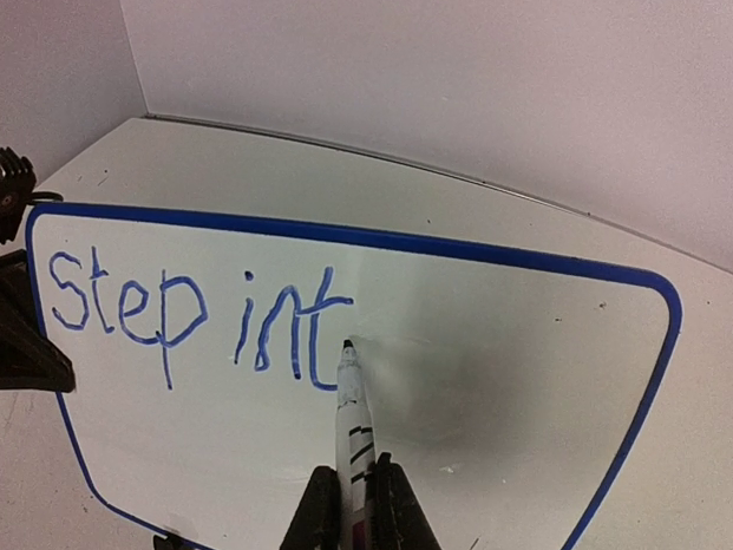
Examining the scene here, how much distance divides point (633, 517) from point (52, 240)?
0.415 m

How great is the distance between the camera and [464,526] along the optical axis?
15.8 cm

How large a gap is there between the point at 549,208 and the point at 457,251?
40.6cm

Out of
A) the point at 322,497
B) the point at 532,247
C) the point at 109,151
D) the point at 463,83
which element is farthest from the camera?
the point at 109,151

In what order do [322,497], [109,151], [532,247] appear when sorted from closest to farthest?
[322,497] → [532,247] → [109,151]

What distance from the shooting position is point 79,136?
0.615m

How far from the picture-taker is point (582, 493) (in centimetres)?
14.6

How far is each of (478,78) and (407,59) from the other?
9.3 centimetres

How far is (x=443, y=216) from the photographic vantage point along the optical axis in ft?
1.498

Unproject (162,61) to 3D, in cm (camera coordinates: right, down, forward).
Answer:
(-38.3, -40.5, 63.2)

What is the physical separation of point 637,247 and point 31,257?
578 millimetres

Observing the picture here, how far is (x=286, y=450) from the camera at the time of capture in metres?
0.160

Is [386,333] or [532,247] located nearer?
[386,333]

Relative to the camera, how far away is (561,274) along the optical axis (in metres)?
0.124

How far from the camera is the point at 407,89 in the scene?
496 mm

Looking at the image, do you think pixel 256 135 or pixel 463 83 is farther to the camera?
pixel 256 135

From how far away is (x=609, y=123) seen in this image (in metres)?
0.403

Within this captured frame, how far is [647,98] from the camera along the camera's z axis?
358 mm

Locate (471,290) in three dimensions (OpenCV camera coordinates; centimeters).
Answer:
(3.4, 0.5, 13.0)

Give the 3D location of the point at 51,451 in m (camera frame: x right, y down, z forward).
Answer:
(-0.267, 0.150, 0.251)

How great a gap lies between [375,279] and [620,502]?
279 mm

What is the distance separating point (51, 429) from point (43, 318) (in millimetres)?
181

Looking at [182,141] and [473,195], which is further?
[182,141]
